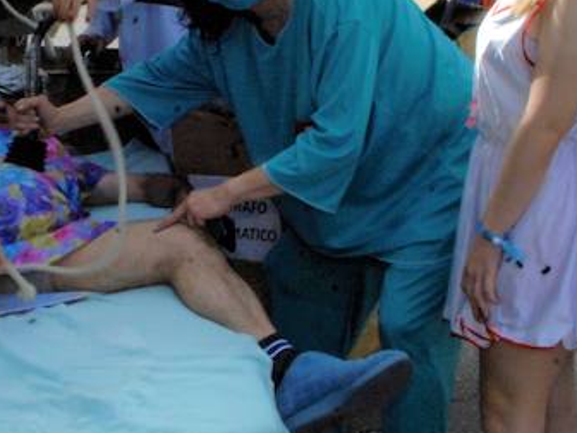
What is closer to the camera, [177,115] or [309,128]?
[309,128]

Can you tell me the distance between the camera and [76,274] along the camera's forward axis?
3015 millimetres

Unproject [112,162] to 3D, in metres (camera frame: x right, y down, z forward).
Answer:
(-0.61, -0.19, 3.96)

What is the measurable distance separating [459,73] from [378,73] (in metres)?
0.27

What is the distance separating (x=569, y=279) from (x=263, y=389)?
677 mm

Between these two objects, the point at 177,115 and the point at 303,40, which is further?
the point at 177,115

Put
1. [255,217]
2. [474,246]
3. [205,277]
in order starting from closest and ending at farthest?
[474,246]
[205,277]
[255,217]

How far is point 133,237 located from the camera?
3.11m

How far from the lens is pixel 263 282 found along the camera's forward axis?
372 centimetres

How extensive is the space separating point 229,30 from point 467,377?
1.68 meters

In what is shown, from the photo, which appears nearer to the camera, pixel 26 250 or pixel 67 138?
pixel 26 250

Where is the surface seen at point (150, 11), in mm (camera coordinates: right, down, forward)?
(-505, -753, 4180)

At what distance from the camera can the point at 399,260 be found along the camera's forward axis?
2864 mm

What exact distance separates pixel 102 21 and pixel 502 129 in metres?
2.12

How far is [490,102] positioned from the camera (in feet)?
8.32

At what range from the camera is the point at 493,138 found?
2558 mm

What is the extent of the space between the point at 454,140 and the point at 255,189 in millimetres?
528

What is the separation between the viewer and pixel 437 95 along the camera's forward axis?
2899 mm

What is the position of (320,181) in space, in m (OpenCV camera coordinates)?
(0.07, -0.08, 2.73)

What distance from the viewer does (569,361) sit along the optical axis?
2666mm

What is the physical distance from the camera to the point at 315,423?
249cm

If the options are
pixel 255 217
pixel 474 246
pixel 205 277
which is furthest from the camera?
pixel 255 217

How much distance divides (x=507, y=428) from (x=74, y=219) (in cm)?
137
